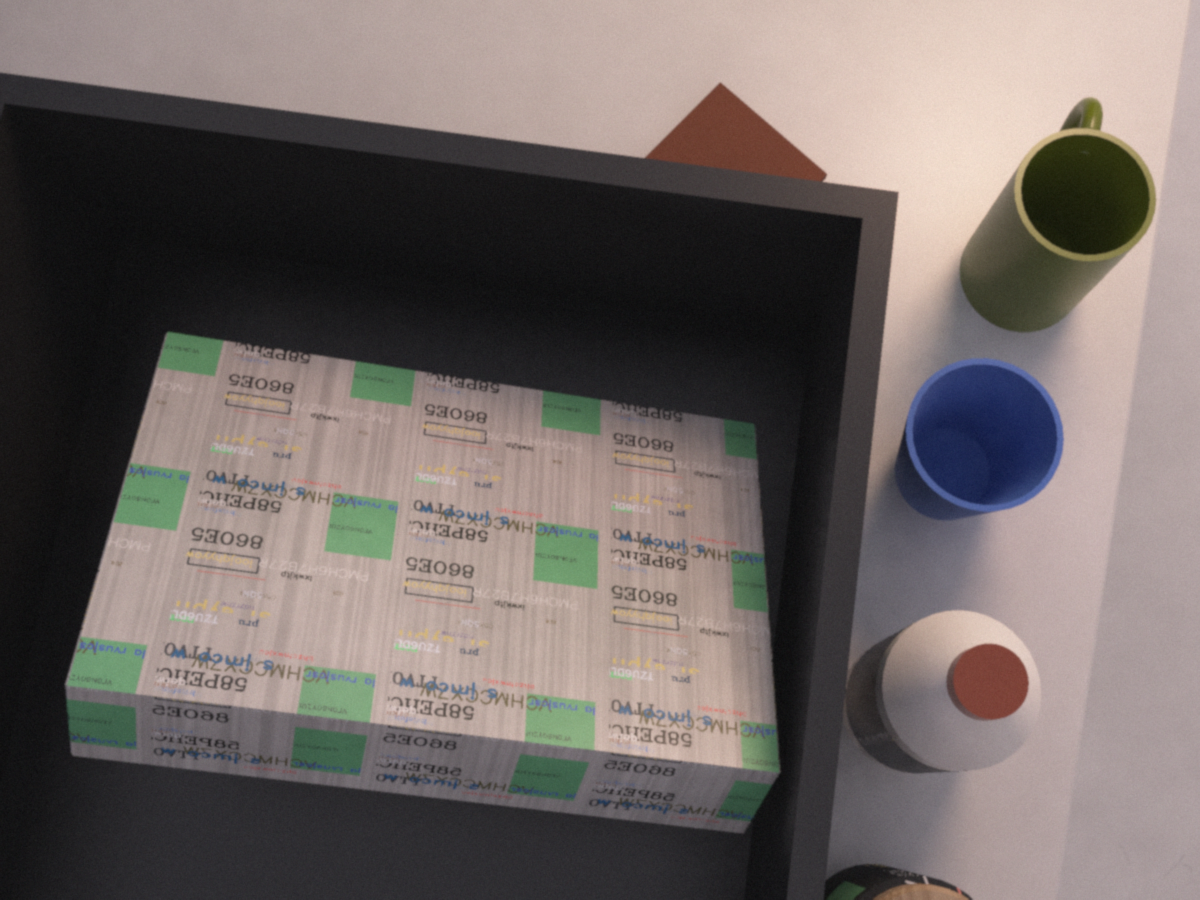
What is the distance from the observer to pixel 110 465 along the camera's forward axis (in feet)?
2.624

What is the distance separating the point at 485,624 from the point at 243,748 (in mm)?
110

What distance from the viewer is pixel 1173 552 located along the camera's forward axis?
1436mm

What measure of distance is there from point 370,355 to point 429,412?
0.358 ft

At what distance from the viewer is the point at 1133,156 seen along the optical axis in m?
0.719

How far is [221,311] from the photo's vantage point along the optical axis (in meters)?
0.818

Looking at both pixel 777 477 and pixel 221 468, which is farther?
pixel 777 477

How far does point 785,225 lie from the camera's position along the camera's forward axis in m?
0.673

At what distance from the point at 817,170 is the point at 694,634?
295 millimetres

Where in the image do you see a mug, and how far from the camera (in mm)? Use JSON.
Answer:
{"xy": [1071, 211], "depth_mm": 799}

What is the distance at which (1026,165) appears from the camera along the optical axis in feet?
2.357

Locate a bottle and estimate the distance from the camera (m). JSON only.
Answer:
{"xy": [943, 695], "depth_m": 0.631}

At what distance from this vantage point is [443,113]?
846mm

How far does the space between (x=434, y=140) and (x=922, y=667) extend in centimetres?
30.5

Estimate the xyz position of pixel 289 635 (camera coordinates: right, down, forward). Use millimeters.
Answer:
(-126, 75, 622)

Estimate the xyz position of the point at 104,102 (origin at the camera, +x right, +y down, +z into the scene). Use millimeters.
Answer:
(-214, -150, 664)

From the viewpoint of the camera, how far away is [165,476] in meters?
0.661

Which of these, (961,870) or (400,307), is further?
(400,307)

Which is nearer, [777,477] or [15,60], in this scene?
[777,477]
